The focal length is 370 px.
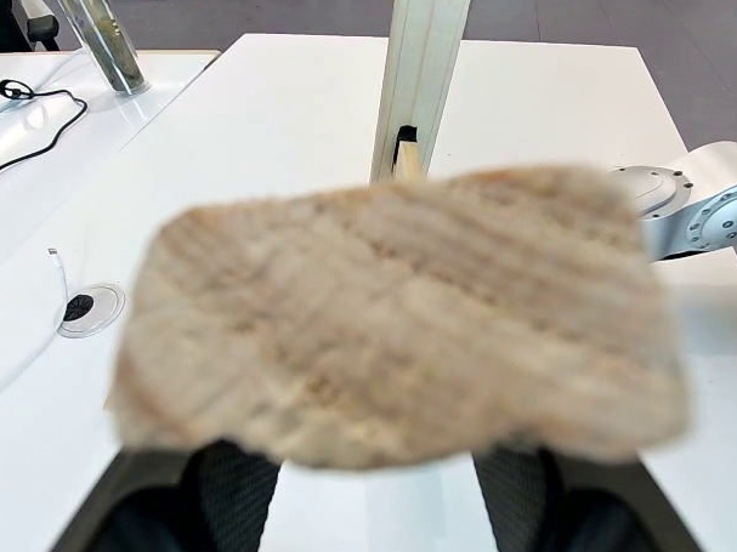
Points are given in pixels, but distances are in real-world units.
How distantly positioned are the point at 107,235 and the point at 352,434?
439 millimetres

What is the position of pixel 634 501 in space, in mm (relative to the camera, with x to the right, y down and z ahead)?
(34, 29, 45)

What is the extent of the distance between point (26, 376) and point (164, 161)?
0.949 ft

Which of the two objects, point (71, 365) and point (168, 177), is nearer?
point (71, 365)

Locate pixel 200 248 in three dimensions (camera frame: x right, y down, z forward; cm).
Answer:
(-2.7, -0.4, 6.1)

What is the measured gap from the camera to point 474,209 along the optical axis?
0.190ft

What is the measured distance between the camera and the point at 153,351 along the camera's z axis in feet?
0.187

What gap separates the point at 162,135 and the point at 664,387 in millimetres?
599

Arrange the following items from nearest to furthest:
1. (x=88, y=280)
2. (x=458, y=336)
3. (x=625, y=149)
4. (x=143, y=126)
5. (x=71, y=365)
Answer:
(x=458, y=336)
(x=71, y=365)
(x=88, y=280)
(x=625, y=149)
(x=143, y=126)

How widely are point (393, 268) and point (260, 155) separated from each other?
0.460 meters

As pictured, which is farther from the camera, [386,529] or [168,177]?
[168,177]

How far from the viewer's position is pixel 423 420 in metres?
0.049

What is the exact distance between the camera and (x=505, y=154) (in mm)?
443

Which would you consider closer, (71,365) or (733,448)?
(733,448)

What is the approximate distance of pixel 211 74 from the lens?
62.2cm

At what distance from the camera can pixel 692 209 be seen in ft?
0.743

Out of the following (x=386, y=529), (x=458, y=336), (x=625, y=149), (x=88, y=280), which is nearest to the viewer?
(x=458, y=336)

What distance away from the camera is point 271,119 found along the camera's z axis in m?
0.524

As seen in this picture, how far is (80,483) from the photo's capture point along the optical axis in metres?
0.232

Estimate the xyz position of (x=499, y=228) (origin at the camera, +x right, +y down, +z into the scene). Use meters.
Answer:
(0.020, -0.007, 0.057)

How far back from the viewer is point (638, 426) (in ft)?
0.163

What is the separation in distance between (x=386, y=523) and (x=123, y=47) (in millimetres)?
715
